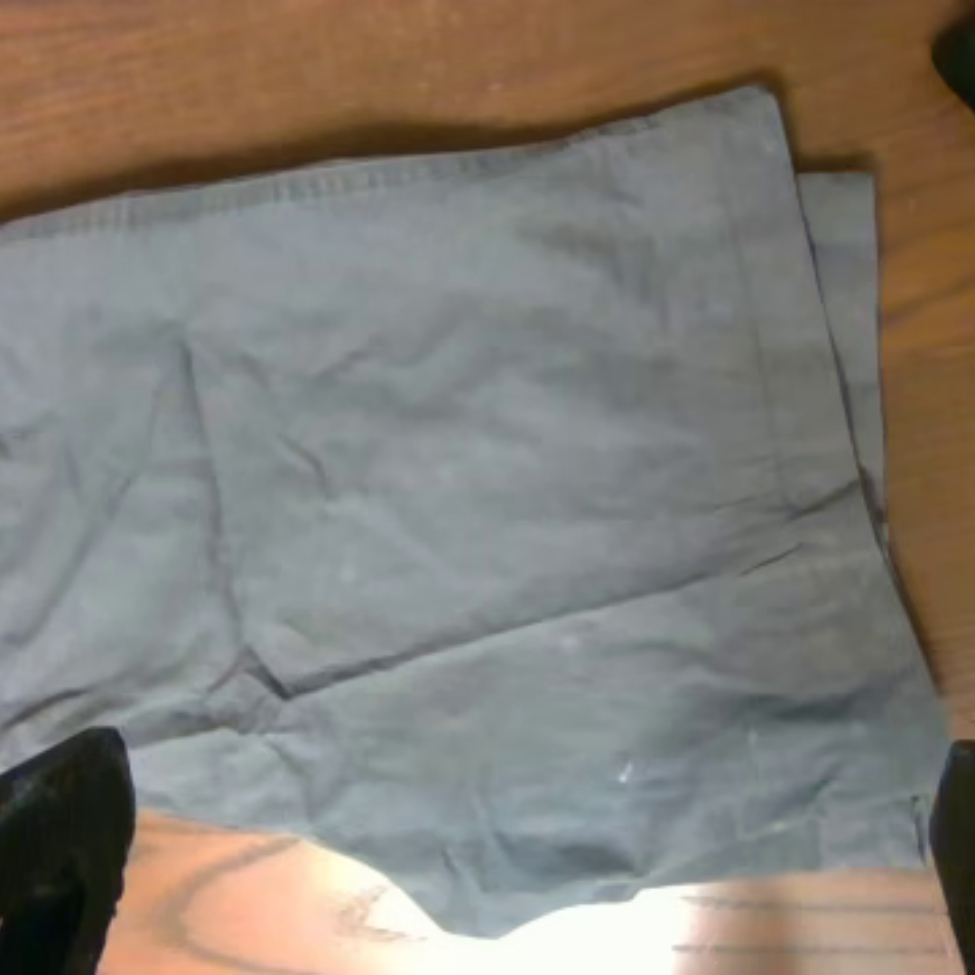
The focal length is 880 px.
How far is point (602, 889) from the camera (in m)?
0.402
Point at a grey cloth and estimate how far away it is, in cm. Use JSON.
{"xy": [320, 472], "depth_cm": 39.3}
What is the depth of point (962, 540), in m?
0.358
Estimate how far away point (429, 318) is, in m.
0.376
